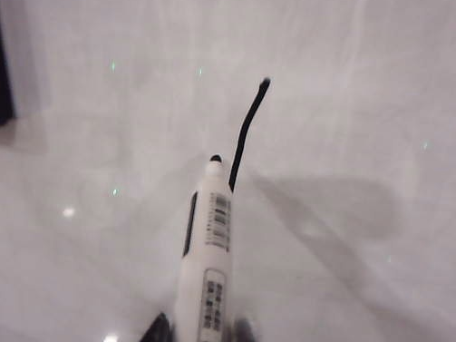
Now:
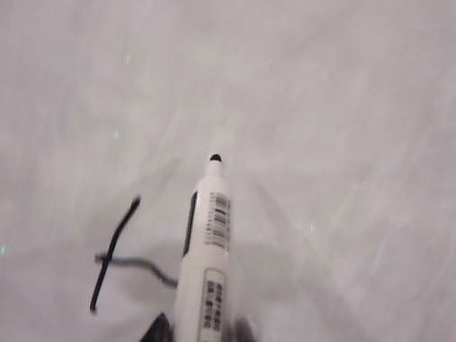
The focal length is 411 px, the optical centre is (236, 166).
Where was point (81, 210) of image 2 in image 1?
[199, 102]
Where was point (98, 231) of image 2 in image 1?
[222, 126]
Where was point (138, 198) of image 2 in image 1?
[267, 76]
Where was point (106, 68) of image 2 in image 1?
out of view
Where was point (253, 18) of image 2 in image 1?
out of view
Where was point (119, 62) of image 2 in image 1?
out of view
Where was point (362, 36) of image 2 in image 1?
out of view
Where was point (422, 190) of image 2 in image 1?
out of view
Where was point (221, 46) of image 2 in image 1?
out of view
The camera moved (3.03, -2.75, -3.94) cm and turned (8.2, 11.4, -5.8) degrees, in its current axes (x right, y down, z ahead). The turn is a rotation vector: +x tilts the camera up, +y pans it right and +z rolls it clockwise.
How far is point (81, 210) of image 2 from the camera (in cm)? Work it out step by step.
In image 1: (199, 102)
Lens distortion: small
Corrected for the turn = (199, 102) rotated by (-8.2, -11.4, 5.8) degrees = (119, 152)
Parallax in y = 152 - 210 = -58 px
Pixels from centre = 152 - 166 = -14 px
Depth = (focal length * move down - pixels from centre * move ahead) / parallax = (411 * (-2.75) - (-14) * (-3.94)) / (-58) = (-1130.25 - 55.16) / (-58) = -1185.41 / (-58) = 20.4 cm
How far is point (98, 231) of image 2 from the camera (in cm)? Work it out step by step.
In image 1: (222, 126)
Lens distortion: small
Corrected for the turn = (222, 126) rotated by (-8.2, -11.4, 5.8) degrees = (140, 179)
Parallax in y = 179 - 231 = -52 px
Pixels from centre = 179 - 166 = 13 px
Depth = (focal length * move down - pixels from centre * move ahead) / parallax = (411 * (-2.75) - 13 * (-3.94)) / (-52) = (-1130.25 - (-51.22)) / (-52) = -1079.03 / (-52) = 20.8 cm
